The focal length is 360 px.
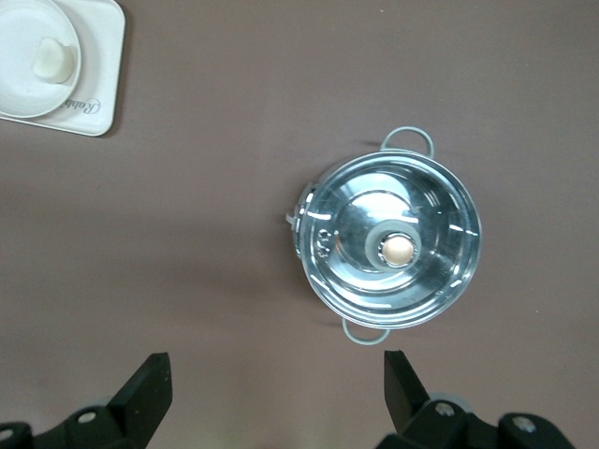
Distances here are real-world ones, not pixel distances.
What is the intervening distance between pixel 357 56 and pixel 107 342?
0.665 meters

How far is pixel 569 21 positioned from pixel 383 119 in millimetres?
323

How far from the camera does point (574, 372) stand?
2.081 ft

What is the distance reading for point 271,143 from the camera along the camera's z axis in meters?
0.603

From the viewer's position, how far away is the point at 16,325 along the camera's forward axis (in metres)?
0.658

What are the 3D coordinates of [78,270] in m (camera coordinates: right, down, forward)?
(-0.399, 0.080, 0.641)

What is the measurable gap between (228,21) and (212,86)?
0.105 meters

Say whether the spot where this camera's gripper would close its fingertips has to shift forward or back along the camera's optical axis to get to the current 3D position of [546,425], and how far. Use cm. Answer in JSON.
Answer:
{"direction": "back", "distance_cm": 7.0}

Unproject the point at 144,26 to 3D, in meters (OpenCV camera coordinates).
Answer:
(-0.257, -0.326, 0.586)

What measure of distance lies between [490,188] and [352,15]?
14.24 inches

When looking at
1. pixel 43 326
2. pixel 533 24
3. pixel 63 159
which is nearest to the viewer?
pixel 533 24

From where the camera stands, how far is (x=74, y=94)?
1.971 feet

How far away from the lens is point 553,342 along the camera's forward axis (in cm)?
62.9

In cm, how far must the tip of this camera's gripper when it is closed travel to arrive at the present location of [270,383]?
54.4

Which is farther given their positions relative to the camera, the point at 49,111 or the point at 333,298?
the point at 49,111

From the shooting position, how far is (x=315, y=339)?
25.29 inches

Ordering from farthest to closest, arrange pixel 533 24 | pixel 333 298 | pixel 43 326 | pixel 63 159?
pixel 43 326
pixel 63 159
pixel 533 24
pixel 333 298

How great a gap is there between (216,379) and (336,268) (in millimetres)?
316

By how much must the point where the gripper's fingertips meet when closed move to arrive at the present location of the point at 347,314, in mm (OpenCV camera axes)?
(75, 64, 340)

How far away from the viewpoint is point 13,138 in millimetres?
614

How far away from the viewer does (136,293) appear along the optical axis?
2.109ft

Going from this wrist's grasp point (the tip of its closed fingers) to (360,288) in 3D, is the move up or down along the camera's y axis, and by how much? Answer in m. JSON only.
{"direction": "down", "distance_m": 0.037}

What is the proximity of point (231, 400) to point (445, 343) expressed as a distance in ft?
1.315

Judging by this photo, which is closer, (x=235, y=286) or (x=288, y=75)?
(x=288, y=75)

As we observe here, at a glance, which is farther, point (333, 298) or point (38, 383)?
point (38, 383)

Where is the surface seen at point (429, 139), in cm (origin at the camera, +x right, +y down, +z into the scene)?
(18.7, -12.6, 53.0)

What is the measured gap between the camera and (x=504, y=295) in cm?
62.2
